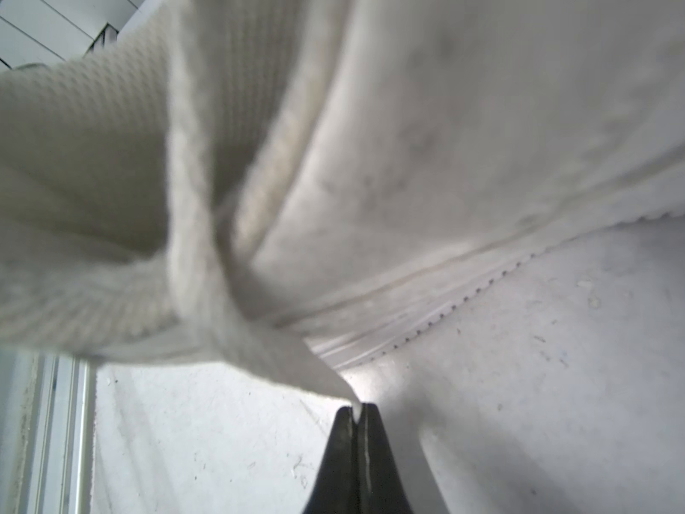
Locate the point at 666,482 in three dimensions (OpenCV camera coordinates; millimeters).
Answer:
(77, 50, 64)

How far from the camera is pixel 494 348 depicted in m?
0.090

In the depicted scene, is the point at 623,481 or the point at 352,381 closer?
the point at 623,481

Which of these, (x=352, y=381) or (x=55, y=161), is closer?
(x=55, y=161)

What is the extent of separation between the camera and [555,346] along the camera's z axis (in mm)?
82

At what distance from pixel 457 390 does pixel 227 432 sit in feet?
0.339

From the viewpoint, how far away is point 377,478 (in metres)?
0.064

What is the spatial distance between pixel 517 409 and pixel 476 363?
0.016 m

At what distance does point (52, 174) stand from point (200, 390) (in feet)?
0.381

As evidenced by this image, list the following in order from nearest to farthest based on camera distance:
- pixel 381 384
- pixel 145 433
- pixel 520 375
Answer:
pixel 520 375 < pixel 381 384 < pixel 145 433

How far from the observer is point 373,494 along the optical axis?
0.060 m

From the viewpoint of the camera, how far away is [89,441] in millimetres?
183

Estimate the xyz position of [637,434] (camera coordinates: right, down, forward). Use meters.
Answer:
(0.075, 0.042, 0.069)

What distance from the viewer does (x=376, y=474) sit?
0.214ft

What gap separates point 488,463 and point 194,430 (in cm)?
13.1

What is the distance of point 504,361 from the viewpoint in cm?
8.7

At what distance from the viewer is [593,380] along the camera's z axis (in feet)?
0.248

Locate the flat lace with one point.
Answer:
[241, 320]
